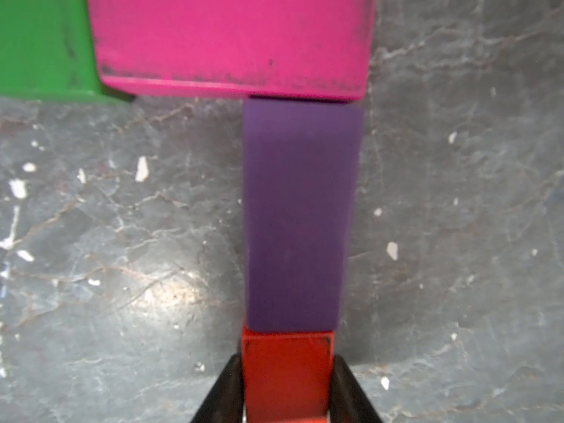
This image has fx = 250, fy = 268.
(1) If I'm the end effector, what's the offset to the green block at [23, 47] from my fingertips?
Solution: left 5.6 cm / up 9.5 cm / back 0.2 cm
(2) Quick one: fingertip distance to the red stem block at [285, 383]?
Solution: 1.5 cm
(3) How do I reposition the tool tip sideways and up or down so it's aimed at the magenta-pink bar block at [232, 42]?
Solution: left 1.3 cm / up 9.6 cm
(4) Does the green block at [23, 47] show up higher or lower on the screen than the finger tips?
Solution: higher
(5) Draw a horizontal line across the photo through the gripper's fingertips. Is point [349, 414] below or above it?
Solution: below
